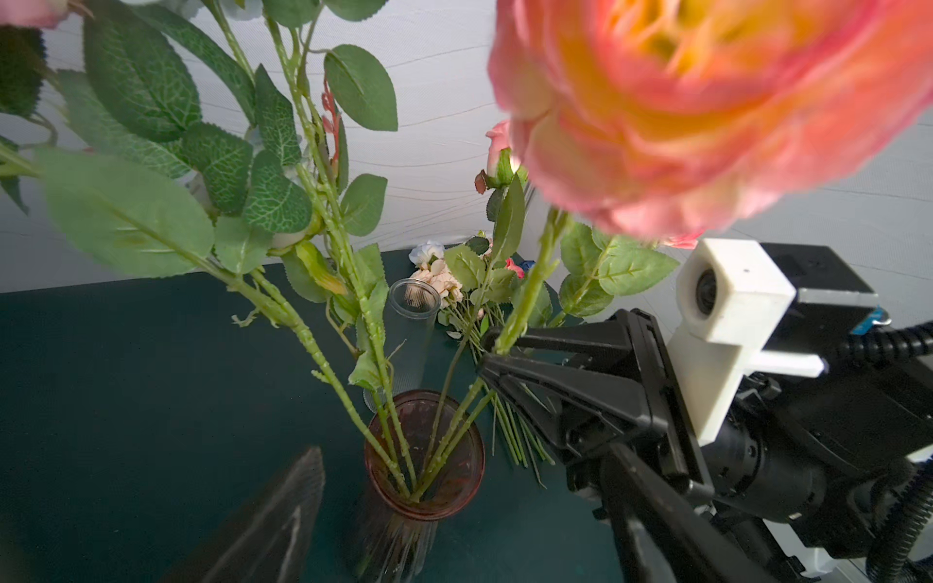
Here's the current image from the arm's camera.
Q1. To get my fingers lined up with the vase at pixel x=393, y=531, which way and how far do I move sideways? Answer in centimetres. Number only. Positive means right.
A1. -6.0

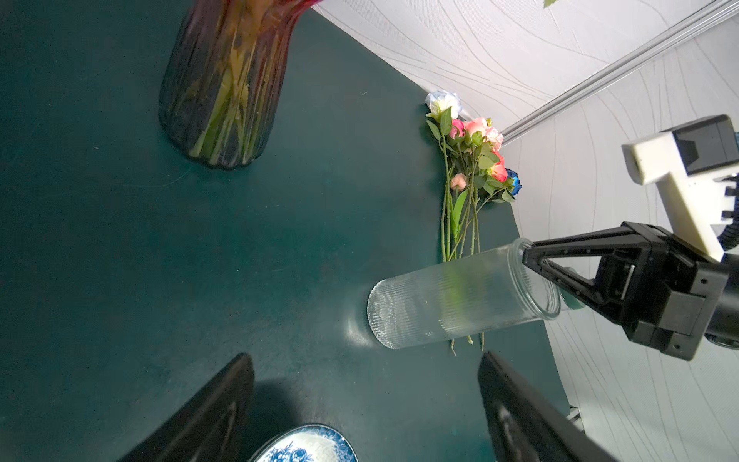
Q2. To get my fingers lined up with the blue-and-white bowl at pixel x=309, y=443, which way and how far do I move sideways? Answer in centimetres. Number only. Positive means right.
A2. -5.0

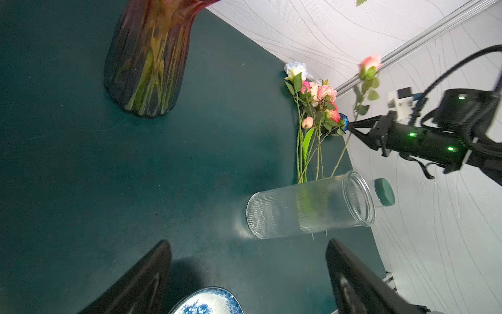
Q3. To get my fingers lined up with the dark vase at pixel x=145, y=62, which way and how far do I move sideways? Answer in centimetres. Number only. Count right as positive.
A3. -12.7

